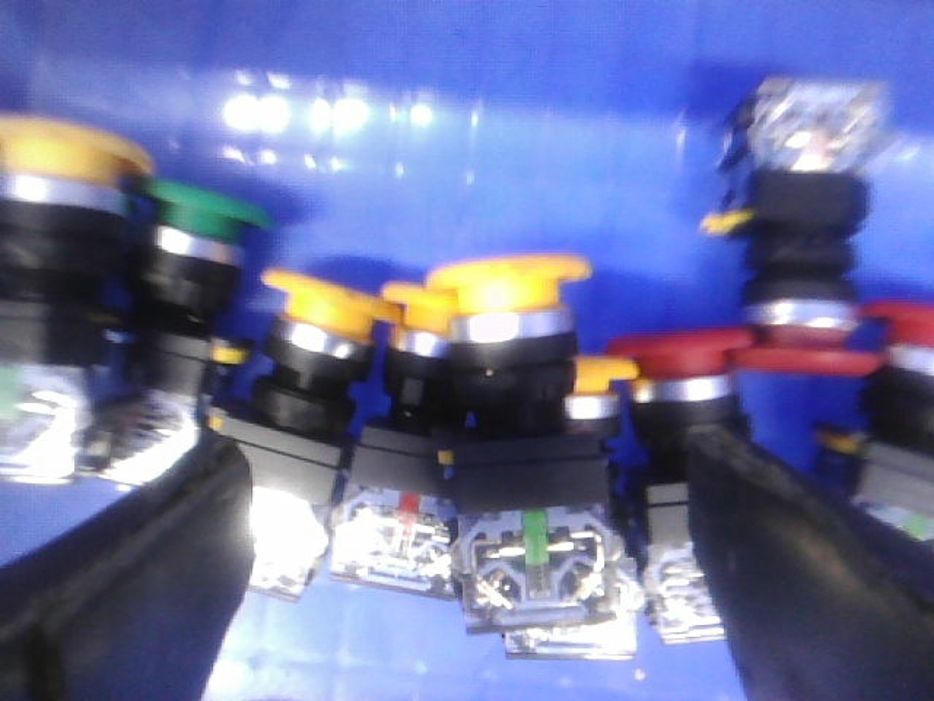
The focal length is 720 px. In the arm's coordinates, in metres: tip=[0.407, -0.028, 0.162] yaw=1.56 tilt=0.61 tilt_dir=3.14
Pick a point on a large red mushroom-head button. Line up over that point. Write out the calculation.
Large red mushroom-head button: at (673, 354)
Where the gripper would land: (461, 521)
Gap right in the image ≈ 0.053 m
Gap up in the image ≈ 0.042 m
Image right, in the arm's axes = (cos(yaw), sin(yaw)) = (cos(1.56), sin(1.56)) = (0.011, 1.000)
Image up, in the arm's axes = (-sin(yaw), cos(yaw)) = (-1.000, 0.011)
Move = gap right * image right + gap up * image up = 0.053 * (0.011, 1.000) + 0.042 * (-1.000, 0.011) = (-0.041, 0.053) m
Target = tip + move = (0.407, -0.028) + (-0.041, 0.053) = (0.366, 0.025) m
Length of the move = sqrt((-0.041)^2 + 0.053^2) = 0.067 m
Lined up before moving (within 0.02 m)? 0.067 >= 0.02, so no
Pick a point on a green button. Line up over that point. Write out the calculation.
Green button: at (202, 212)
Where the gripper would land: (461, 521)
Gap right in the image ≈ -0.067 m
Gap up in the image ≈ 0.073 m
Image right, in the arm's axes = (cos(yaw), sin(yaw)) = (cos(1.56), sin(1.56)) = (0.011, 1.000)
Image up, in the arm's axes = (-sin(yaw), cos(yaw)) = (-1.000, 0.011)
Move = gap right * image right + gap up * image up = -0.067 * (0.011, 1.000) + 0.073 * (-1.000, 0.011) = (-0.074, -0.066) m
Target = tip + move = (0.407, -0.028) + (-0.074, -0.066) = (0.333, -0.094) m
Length of the move = sqrt((-0.074)^2 + (-0.066)^2) = 0.099 m
Lined up before moving (within 0.02 m)? 0.099 >= 0.02, so no
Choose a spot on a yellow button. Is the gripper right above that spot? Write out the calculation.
Yellow button: at (37, 145)
Where the gripper would land: (461, 521)
Gap right in the image ≈ -0.092 m
Gap up in the image ≈ 0.075 m
Image right, in the arm's axes = (cos(yaw), sin(yaw)) = (cos(1.56), sin(1.56)) = (0.011, 1.000)
Image up, in the arm's axes = (-sin(yaw), cos(yaw)) = (-1.000, 0.011)
Move = gap right * image right + gap up * image up = -0.092 * (0.011, 1.000) + 0.075 * (-1.000, 0.011) = (-0.076, -0.091) m
Target = tip + move = (0.407, -0.028) + (-0.076, -0.091) = (0.331, -0.119) m
Length of the move = sqrt((-0.076)^2 + (-0.091)^2) = 0.119 m
Lined up (within 0.02 m)? 0.119 >= 0.02, so no
